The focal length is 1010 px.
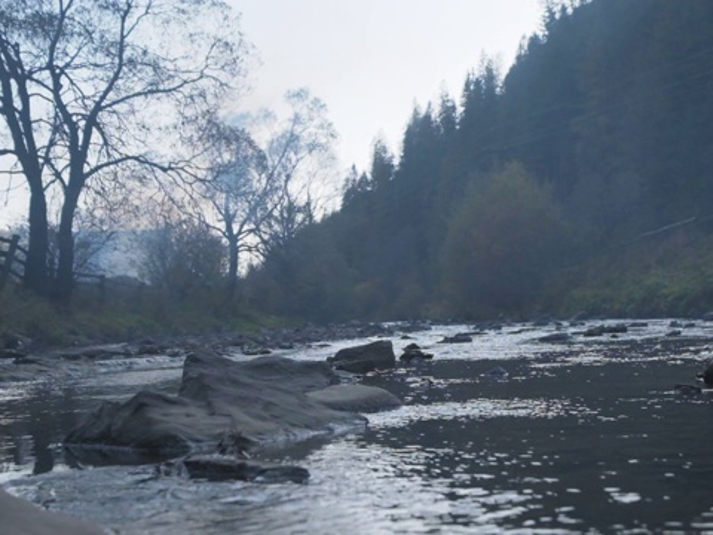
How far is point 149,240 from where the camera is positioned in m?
44.7

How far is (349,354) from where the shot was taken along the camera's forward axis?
1416 centimetres

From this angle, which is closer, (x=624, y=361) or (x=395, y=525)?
(x=395, y=525)

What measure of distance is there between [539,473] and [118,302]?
25.2 meters

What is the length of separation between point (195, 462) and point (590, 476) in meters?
2.00

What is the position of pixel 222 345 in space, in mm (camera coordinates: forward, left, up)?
(21958, 2923, -1696)

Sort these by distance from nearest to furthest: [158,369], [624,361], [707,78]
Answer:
1. [624,361]
2. [158,369]
3. [707,78]

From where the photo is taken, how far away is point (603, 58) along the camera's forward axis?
6201 centimetres

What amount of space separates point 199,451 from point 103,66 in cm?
1972

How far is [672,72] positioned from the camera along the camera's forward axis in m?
54.4

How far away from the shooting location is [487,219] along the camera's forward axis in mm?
50985

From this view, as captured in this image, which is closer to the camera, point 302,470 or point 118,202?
point 302,470

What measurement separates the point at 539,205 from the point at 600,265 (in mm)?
4536

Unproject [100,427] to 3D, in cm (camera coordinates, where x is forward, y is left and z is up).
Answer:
(676, 172, -107)

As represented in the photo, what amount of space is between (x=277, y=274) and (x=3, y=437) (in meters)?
42.2

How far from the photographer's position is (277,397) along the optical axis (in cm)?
772

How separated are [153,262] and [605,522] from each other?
39264 millimetres

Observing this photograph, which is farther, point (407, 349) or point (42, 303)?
point (42, 303)

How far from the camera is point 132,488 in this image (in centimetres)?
494

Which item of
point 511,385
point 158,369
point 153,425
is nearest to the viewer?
point 153,425

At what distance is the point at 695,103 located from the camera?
175 feet

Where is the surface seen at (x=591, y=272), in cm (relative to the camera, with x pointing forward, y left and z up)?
(5022, -1158, -26)

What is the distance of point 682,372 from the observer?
1058cm
